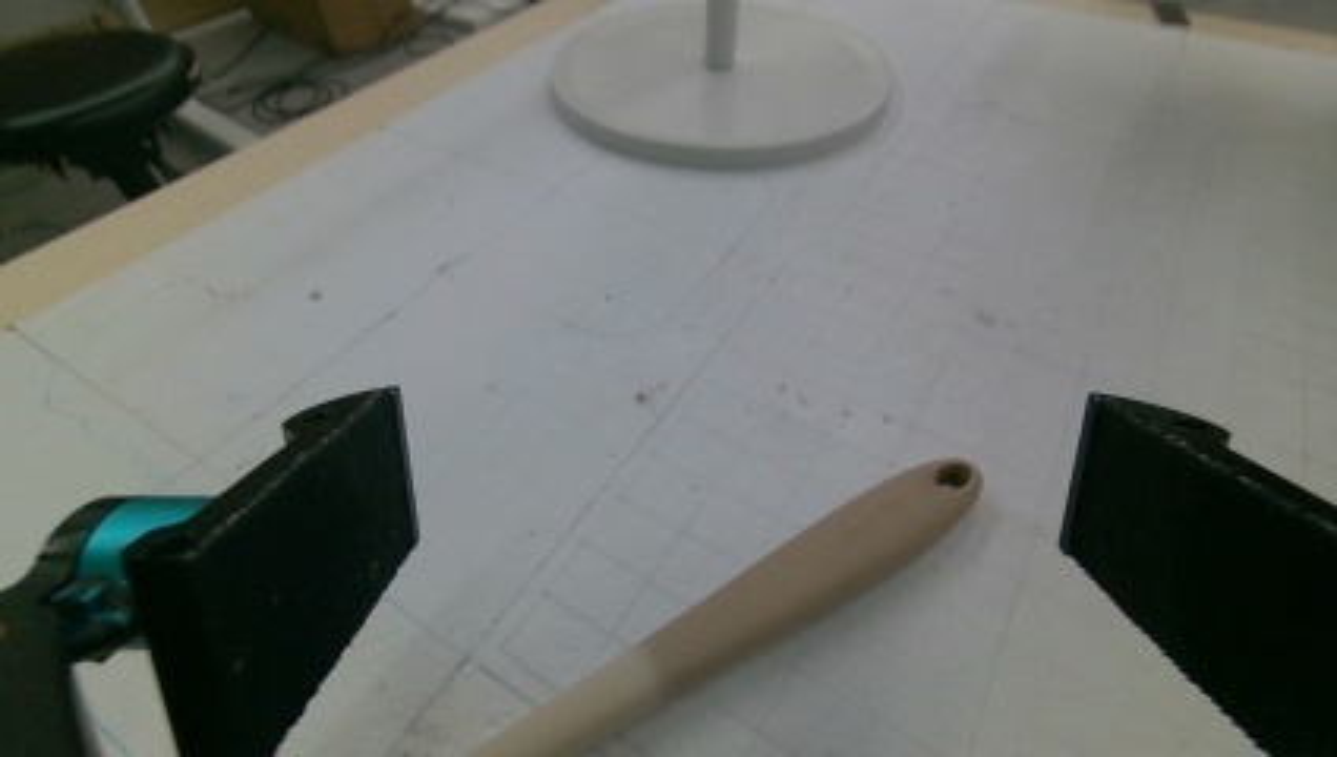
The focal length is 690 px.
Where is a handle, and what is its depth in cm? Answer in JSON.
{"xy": [887, 525], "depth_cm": 20.0}
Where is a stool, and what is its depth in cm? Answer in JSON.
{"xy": [96, 86], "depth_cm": 88.1}
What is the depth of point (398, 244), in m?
0.318
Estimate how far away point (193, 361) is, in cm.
26.7
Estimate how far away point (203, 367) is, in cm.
26.4
